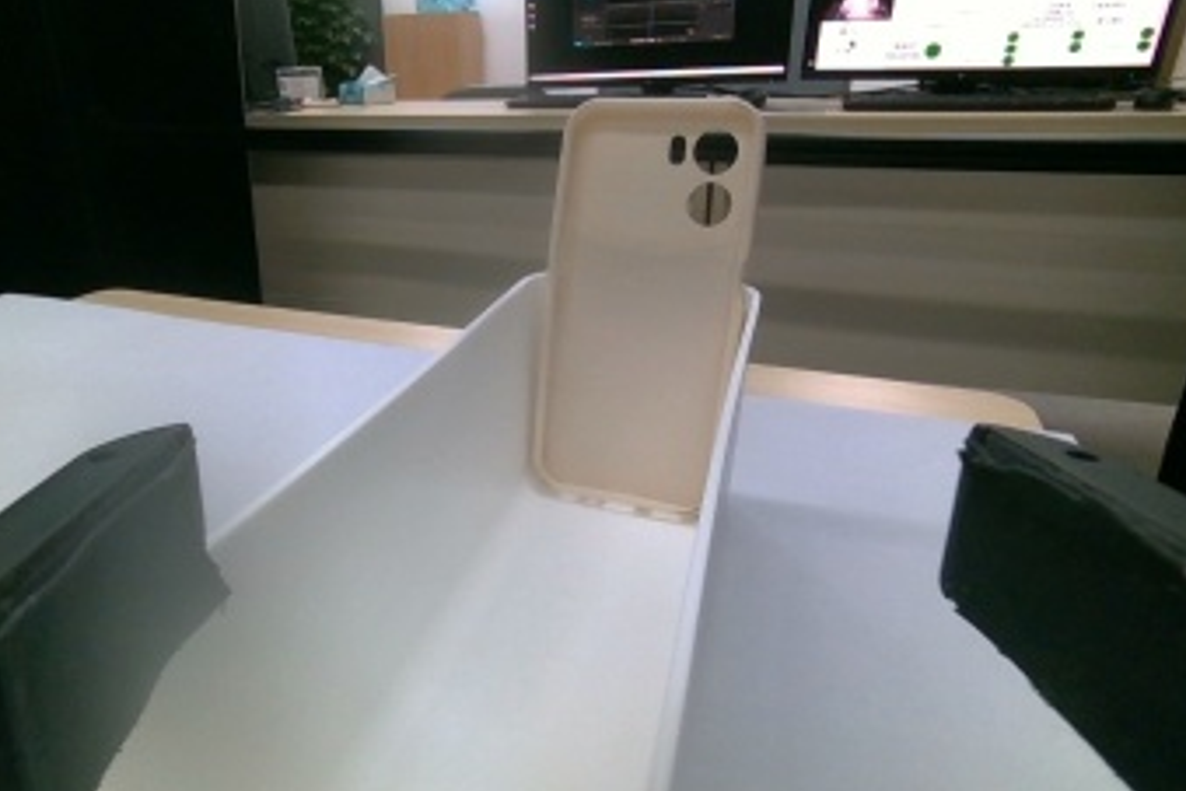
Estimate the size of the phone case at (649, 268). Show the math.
Real size ≈ 16.8 cm
Endpoints: (623, 502), (668, 99)
Size in pixels = √((668 − 623)² + (502 − 99)²) = 406 px
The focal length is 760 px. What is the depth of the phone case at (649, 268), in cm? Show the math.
Distance = focal length × real size / size in pixels = 760 × 16.8 / 406 = 31.4 cm
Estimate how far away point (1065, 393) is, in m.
1.386
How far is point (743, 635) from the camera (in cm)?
26.6
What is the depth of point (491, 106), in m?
1.750
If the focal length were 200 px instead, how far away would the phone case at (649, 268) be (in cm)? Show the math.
Distance = focal length × real size / size in pixels = 200 × 16.8 / 406 = 8.3 cm
